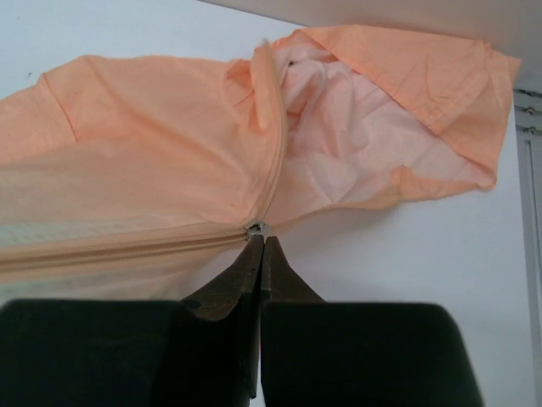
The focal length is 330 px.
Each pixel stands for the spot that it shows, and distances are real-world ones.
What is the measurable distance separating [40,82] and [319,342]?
367 mm

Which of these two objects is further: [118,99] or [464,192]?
[464,192]

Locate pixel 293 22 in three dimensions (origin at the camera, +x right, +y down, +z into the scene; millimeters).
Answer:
(18, -211, 391)

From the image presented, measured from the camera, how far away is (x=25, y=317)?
33 mm

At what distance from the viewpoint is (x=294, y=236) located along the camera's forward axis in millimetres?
318

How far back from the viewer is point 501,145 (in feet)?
1.205

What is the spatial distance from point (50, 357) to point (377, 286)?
1.033 ft

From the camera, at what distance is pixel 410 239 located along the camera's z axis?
0.334 meters

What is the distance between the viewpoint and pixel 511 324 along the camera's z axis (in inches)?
12.75

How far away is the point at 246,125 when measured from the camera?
0.293 metres

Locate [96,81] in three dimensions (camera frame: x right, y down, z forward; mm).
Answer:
(-163, -106, 294)

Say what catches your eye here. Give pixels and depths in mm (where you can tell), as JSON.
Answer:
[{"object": "peach collar", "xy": [397, 109], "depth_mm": 358}, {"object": "zipper", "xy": [126, 245]}]

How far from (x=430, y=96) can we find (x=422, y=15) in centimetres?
8.9

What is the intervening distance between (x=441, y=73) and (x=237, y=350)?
38.9 centimetres

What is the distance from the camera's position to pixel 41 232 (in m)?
0.243

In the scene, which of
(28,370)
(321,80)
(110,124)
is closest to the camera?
(28,370)

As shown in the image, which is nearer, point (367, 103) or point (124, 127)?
point (124, 127)

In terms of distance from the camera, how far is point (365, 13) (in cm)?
36.3
